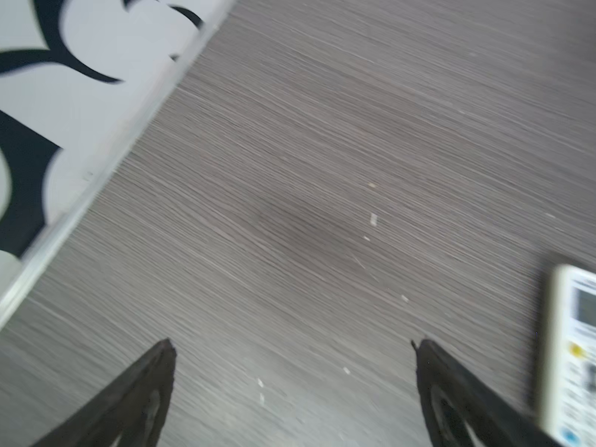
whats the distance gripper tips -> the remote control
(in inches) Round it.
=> I estimate 10 in.
